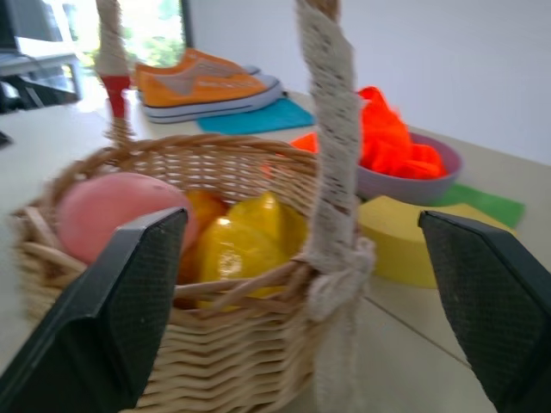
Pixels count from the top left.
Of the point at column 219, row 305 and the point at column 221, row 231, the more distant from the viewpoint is the point at column 221, row 231.
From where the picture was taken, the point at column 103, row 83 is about 22.6 centimeters away.
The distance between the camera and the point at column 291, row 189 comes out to 27.5 centimeters.
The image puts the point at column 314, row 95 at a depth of 12.3 centimeters.
